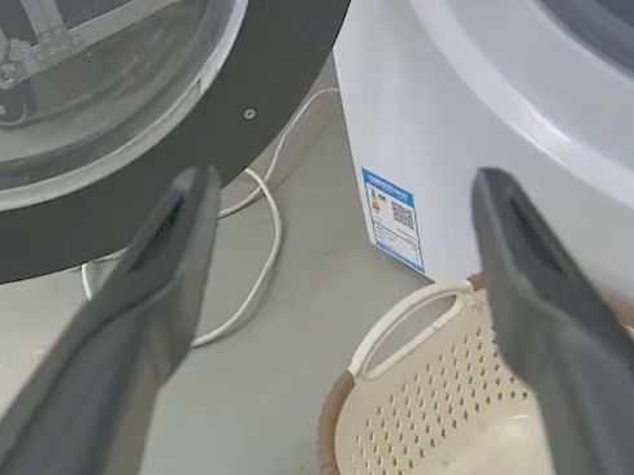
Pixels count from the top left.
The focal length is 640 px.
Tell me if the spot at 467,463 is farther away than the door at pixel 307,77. yes
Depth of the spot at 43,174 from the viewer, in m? Approximately 0.394 m.
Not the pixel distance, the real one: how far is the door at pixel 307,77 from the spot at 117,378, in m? Looks like 0.371 m.
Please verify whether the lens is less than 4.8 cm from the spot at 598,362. no
